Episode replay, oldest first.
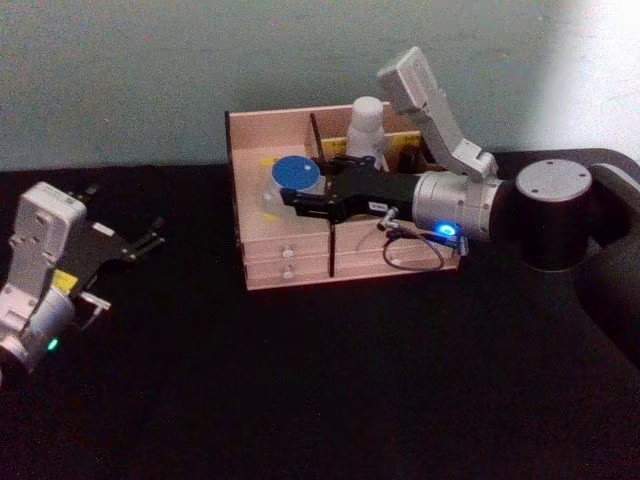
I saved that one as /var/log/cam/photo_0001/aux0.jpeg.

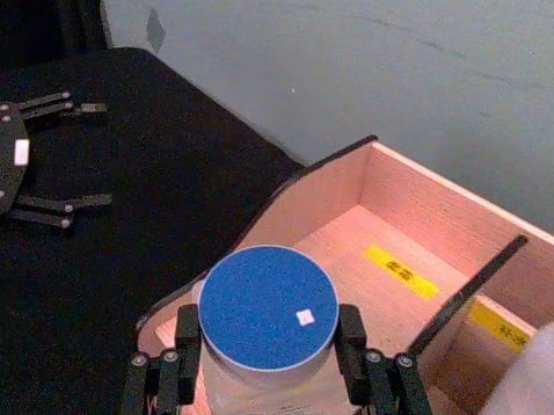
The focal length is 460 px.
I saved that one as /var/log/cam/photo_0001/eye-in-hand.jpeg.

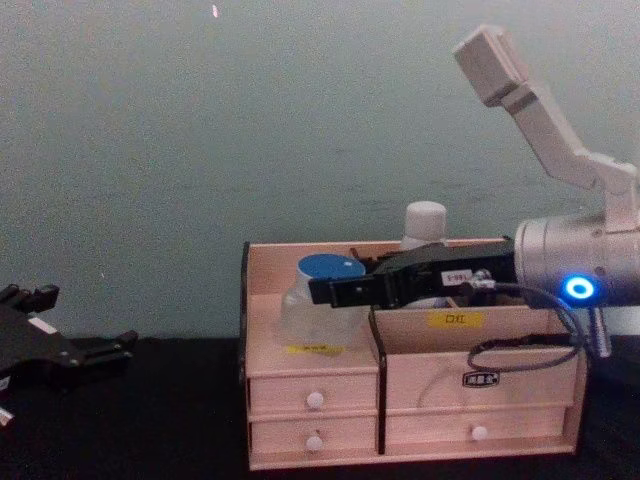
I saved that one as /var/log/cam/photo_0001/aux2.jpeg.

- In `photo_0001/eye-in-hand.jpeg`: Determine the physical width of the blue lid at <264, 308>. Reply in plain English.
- I'd estimate 4.5 cm.
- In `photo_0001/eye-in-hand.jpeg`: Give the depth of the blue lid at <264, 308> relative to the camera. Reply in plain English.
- The depth is 14.7 cm.
